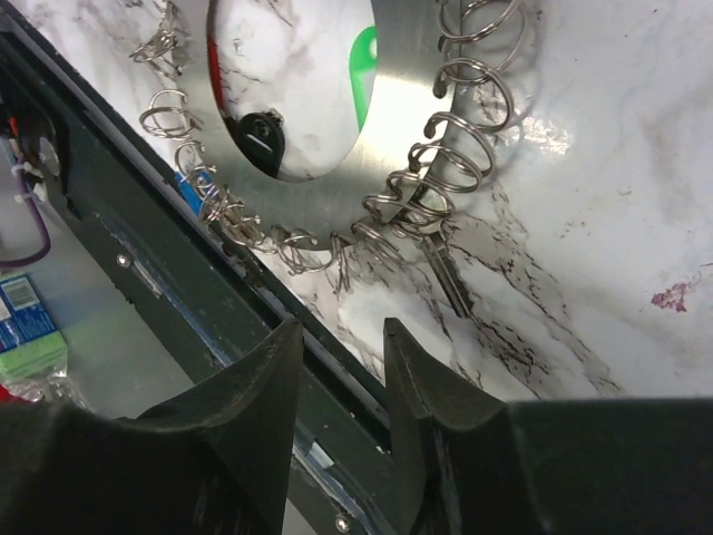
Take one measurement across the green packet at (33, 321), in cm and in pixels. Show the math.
Physical span ≈ 11.5 cm
Endpoints: (33, 288), (33, 375)
Span in the image = 375 − 288 = 87 px
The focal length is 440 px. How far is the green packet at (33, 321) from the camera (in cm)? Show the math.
Distance = focal length × physical span ÷ span in the image = 440 × 11.5 ÷ 87 = 58.2 cm
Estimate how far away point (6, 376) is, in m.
0.545
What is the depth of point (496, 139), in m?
0.121
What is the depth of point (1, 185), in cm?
49.2
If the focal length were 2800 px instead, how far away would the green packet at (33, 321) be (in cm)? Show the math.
Distance = focal length × physical span ÷ span in the image = 2800 × 11.5 ÷ 87 = 370.1 cm
